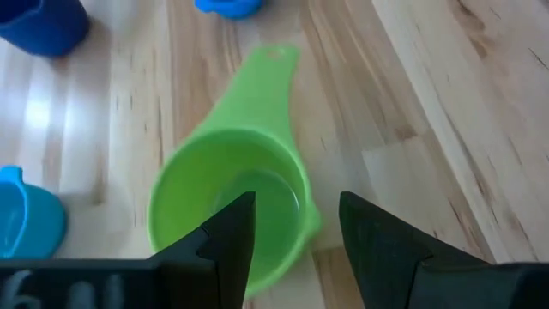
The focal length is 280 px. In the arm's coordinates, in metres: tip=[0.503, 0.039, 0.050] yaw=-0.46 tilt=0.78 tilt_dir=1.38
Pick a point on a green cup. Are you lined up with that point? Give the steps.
Green cup: at (274, 206)
Spot straight below the gripper: (306, 210)
Error right in the picture: about -0.026 m
Error up in the picture: about 0.013 m
Picture right, in the arm's axes = (cos(yaw), sin(yaw)) = (cos(-0.46), sin(-0.46)) = (0.896, -0.444)
Picture up, in the arm's axes = (-sin(yaw), cos(yaw)) = (0.444, 0.896)
Move = error right * picture right + error up * picture up = -0.026 * (0.896, -0.444) + 0.013 * (0.444, 0.896) = (-0.018, 0.023) m
New position = tip + move = (0.503, 0.039) + (-0.018, 0.023) = (0.485, 0.062) m
Length of the move = sqrt((-0.018)^2 + 0.023^2) = 0.029 m
Lined up (within 0.02 m)? 0.029 >= 0.02, so no
